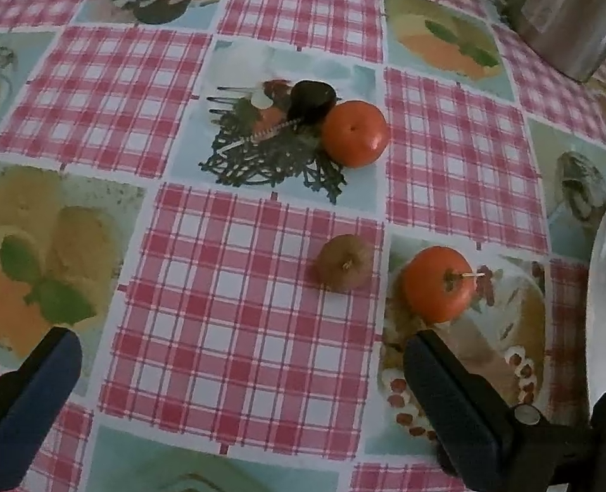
nearer of the spot at (145, 369) and the spot at (512, 93): The spot at (145, 369).
the spot at (3, 301)-to-spot at (294, 20) depth gap: 10 cm.
d(the spot at (145, 369), the spot at (3, 301)): 9 cm.
